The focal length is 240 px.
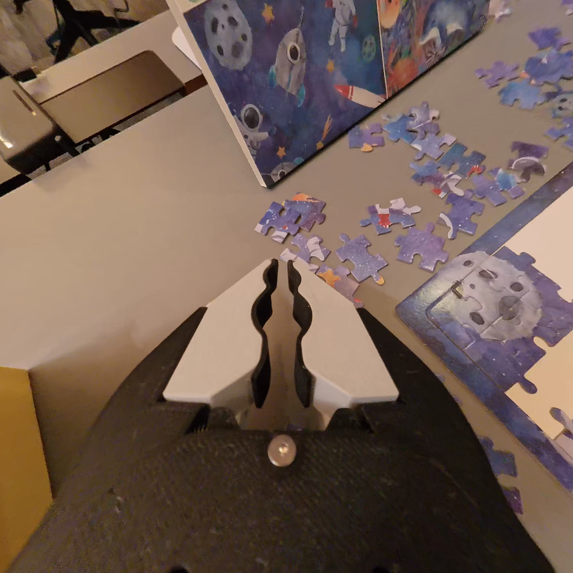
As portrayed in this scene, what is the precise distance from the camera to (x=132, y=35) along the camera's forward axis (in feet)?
1.047

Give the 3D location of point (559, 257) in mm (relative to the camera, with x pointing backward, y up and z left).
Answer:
(-170, 20, -194)

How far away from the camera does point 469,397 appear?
14.7 cm

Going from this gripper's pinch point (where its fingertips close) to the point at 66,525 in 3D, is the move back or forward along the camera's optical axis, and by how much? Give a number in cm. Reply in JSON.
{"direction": "back", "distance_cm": 10.9}

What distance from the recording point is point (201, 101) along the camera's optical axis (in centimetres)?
26.3

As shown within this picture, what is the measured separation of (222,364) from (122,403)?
0.026 meters

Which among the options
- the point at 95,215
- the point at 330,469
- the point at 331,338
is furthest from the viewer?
the point at 95,215

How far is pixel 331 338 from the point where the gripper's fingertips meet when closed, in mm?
79

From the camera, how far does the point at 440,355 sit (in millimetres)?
157

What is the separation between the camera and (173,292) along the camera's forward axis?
19.0 cm

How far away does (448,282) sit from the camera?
6.80 inches

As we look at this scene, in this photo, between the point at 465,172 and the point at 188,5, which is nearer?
the point at 188,5

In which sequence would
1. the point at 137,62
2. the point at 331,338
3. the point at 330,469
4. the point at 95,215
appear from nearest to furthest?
the point at 330,469 < the point at 331,338 < the point at 95,215 < the point at 137,62

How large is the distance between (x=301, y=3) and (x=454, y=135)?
0.529ft

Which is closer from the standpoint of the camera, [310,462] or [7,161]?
[310,462]

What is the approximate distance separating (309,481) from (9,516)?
18.4 cm

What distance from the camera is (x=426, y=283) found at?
17.4 cm

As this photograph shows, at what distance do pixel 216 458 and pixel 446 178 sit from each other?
0.248 meters

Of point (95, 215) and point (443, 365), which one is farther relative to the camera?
point (95, 215)

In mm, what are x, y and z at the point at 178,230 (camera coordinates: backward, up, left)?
(-209, 48, 94)

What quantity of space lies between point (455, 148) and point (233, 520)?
0.928 feet

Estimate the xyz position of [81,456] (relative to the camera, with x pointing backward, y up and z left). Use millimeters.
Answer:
(-52, -37, 45)

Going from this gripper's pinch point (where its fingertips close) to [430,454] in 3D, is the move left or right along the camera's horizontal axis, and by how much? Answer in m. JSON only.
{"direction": "right", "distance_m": 0.032}

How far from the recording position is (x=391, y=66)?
8.69 inches

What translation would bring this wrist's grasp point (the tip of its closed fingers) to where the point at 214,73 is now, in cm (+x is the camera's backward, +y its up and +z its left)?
(-0.2, 12.3, 4.6)

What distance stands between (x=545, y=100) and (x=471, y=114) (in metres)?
0.067

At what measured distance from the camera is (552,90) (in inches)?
8.84
